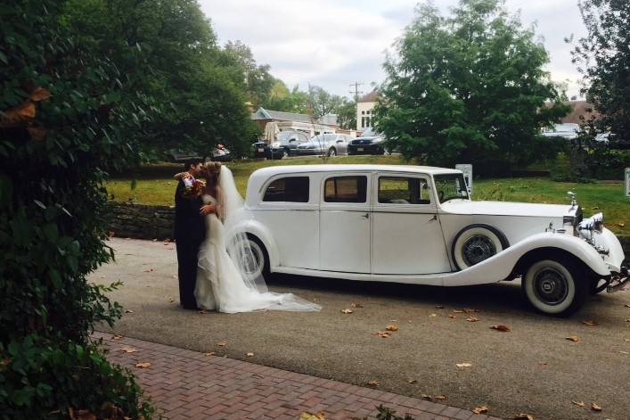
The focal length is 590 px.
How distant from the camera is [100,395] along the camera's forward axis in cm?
308

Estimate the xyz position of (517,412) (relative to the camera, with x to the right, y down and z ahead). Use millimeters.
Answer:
(1533, 1532, 4493)

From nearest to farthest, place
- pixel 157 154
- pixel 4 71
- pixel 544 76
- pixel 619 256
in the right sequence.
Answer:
pixel 4 71, pixel 157 154, pixel 619 256, pixel 544 76

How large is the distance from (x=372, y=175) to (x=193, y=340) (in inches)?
137

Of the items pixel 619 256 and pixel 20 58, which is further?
pixel 619 256

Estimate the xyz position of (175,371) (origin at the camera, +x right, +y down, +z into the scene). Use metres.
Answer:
(-1.26, 1.46, 5.42)

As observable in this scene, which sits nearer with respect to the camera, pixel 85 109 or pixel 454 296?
pixel 85 109

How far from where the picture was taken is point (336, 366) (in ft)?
18.1

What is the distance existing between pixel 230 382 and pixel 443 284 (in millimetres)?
3604

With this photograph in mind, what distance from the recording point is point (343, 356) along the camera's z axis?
5.83 meters

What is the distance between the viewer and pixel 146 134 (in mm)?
3268

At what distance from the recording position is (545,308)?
7256 mm

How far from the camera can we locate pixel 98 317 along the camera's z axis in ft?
11.4

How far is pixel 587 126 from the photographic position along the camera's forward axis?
75.1 ft

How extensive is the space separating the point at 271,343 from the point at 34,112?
14.2 feet

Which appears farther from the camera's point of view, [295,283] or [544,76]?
[544,76]

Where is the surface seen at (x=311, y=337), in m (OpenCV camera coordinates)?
(-0.04, 1.39, 6.48)

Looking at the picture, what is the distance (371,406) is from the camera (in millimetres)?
4593

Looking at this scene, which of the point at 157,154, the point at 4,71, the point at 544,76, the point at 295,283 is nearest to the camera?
the point at 4,71

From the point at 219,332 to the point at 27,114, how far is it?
4.71 metres

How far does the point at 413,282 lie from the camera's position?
316 inches

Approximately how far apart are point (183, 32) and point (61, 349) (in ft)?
85.6

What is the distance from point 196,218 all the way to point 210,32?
22411 millimetres
